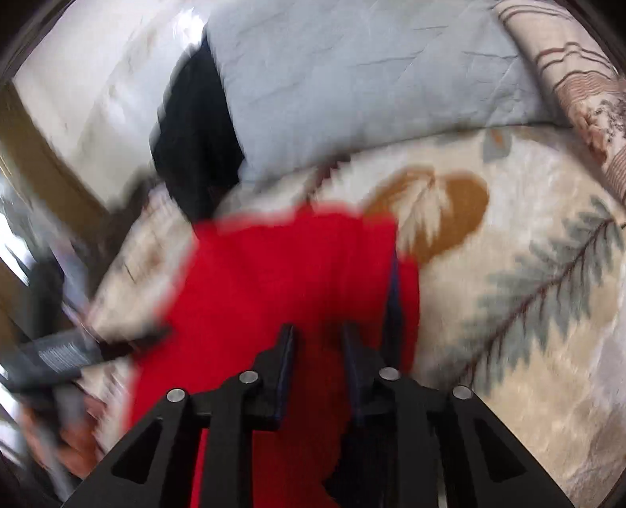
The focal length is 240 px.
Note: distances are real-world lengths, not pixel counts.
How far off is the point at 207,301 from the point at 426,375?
14.8 cm

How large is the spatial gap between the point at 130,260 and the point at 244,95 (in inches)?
19.11

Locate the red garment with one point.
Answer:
(279, 274)

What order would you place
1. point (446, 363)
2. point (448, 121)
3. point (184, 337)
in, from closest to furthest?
1. point (446, 363)
2. point (184, 337)
3. point (448, 121)

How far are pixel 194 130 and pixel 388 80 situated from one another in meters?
0.276

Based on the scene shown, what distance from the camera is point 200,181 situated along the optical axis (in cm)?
33.2

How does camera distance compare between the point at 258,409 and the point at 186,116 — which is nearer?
the point at 258,409

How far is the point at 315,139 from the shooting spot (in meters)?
0.264

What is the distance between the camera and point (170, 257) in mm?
375

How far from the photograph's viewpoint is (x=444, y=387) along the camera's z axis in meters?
0.095

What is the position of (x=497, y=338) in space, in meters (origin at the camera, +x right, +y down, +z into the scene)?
(0.097, 0.043, 0.095)

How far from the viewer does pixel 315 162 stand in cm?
29.2

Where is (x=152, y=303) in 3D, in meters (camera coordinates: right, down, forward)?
(-0.247, 0.072, 0.311)

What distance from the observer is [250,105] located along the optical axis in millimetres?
266

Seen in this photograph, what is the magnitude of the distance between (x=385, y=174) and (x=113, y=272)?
0.733m

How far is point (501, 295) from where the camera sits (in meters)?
0.107

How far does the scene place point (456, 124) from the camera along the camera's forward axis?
0.211 m

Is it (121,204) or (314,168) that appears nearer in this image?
(314,168)
